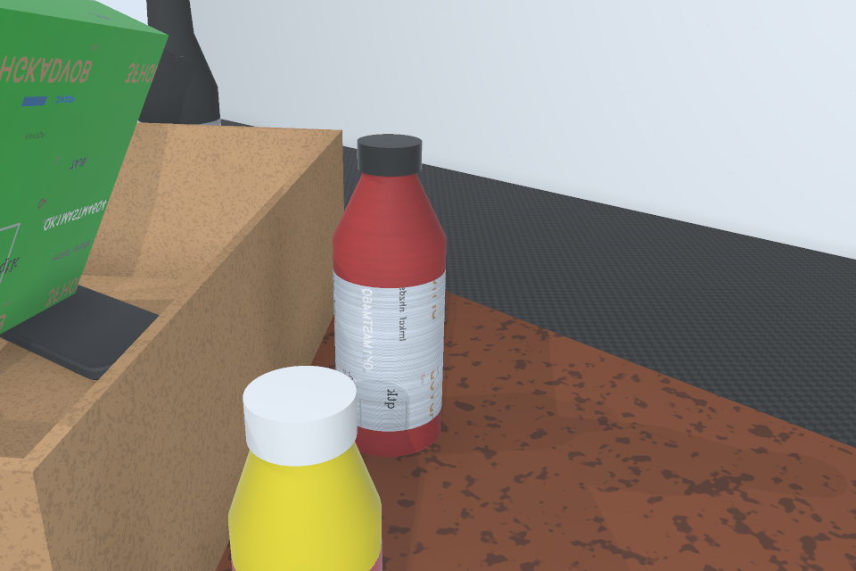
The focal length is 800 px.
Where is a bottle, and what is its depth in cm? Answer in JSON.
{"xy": [390, 299], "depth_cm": 36.9}
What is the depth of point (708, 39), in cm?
324.6
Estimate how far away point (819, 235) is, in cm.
318.3
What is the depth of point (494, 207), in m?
3.67
